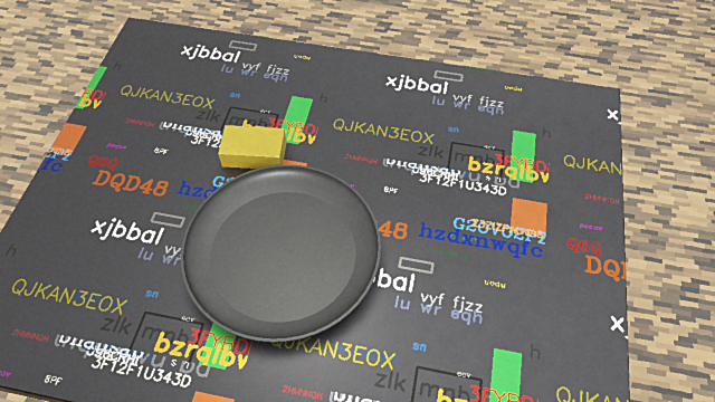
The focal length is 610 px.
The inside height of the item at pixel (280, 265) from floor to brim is 23 mm.
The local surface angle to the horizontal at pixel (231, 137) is 0 degrees.
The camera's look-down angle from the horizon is 58 degrees.
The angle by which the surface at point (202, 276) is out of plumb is 67 degrees.
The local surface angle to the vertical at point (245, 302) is 90 degrees.
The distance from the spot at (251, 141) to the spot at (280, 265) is 202 mm.
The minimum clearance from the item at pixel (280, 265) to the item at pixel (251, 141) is 9 mm.
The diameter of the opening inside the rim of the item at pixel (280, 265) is 264 mm.
